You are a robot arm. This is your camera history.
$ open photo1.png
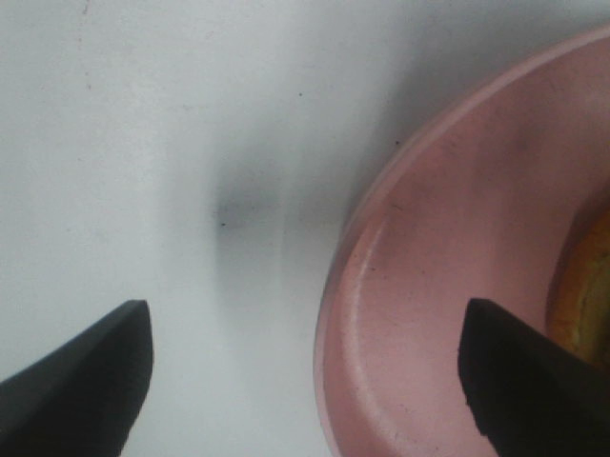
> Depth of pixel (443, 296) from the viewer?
approximately 17.1 centimeters
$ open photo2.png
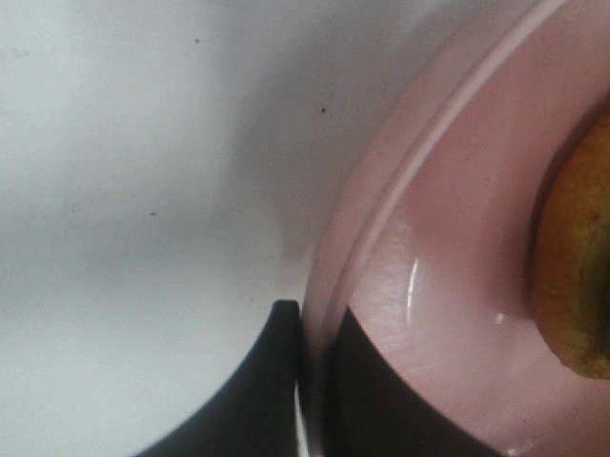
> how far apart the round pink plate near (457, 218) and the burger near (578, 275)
approximately 3.3 centimeters
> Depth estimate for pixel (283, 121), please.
approximately 12.2 centimeters
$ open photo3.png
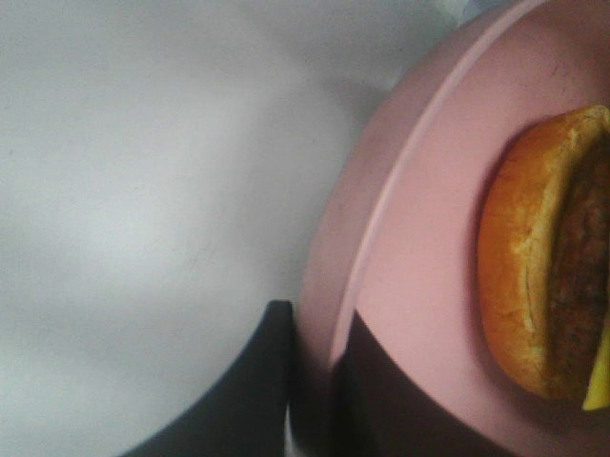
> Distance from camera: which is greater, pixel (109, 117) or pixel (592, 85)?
pixel (109, 117)
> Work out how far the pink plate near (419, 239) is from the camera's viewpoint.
approximately 13.6 centimeters
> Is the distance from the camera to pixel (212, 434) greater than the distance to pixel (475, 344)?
no
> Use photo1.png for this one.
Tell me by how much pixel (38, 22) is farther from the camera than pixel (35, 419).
approximately 7.5 centimeters
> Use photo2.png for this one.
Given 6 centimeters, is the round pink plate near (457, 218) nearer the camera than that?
no
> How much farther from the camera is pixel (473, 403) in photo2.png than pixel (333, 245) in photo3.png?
6.0 centimeters
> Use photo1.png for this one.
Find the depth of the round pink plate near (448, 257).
approximately 16.7 centimeters
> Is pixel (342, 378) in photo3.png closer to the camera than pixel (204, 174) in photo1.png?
yes
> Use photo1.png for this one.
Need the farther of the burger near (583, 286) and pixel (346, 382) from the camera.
pixel (346, 382)
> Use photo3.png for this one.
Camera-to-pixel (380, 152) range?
approximately 9.0 centimeters
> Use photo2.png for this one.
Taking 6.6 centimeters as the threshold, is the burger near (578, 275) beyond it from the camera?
yes
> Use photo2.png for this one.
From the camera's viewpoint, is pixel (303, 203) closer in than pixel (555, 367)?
yes
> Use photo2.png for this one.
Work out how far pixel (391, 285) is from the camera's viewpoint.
approximately 12.4 centimeters
